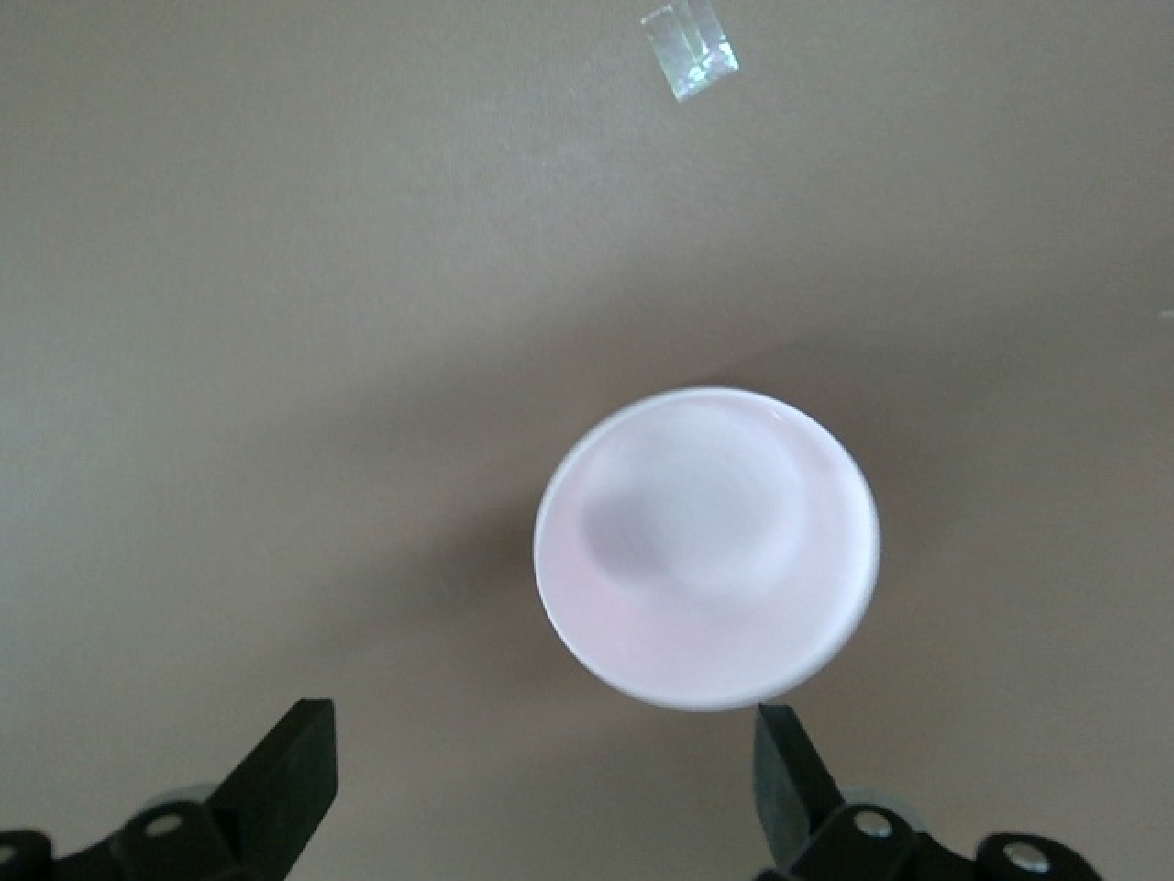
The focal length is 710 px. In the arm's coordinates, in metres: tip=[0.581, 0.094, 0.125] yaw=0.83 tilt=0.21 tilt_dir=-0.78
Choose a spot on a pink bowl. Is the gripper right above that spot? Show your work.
Pink bowl: pixel (707, 546)
Where the gripper would land: (567, 526)
Offset right in the image ≈ 0.054 m
Offset up in the image ≈ -0.012 m
Image right, in the arm's axes = (cos(yaw), sin(yaw)) = (cos(0.83), sin(0.83)) = (0.675, 0.738)
Image up, in the arm's axes = (-sin(yaw), cos(yaw)) = (-0.738, 0.675)
Move = offset right · image right + offset up · image up = 0.054 · (0.675, 0.738) + (-0.012) · (-0.738, 0.675) = (0.045, 0.032) m
Target = tip + move = (0.581, 0.094) + (0.045, 0.032) = (0.626, 0.126) m
Length of the move = √(0.045² + 0.032²) = 0.055 m
Lined up (within 0.02 m)? 0.055 ≥ 0.02, so no
